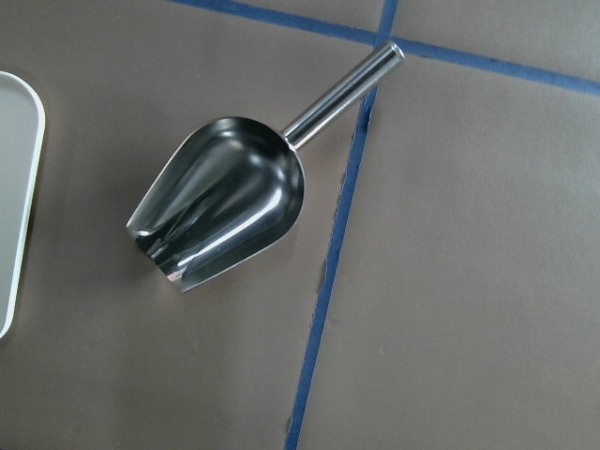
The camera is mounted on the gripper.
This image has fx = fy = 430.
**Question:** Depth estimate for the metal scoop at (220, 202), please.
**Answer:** about 12.6 inches

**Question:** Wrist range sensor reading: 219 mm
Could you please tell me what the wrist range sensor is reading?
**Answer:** The wrist range sensor reads 219 mm.

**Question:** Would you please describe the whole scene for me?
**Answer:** A shiny metal scoop with a straight handle rests on a plain grey-brown surface. Blue lines cross the surface, meeting near the top of the view. The rounded edge of a white object, possibly a tray, is partly visible on the left.

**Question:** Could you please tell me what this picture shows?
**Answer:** A shiny metal scoop lies on a grey-brown surface marked with blue lines, with part of a white object at the left edge.

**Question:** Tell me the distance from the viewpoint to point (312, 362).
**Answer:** about 14.0 inches

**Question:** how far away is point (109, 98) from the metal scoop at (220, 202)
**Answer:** about 4.9 inches

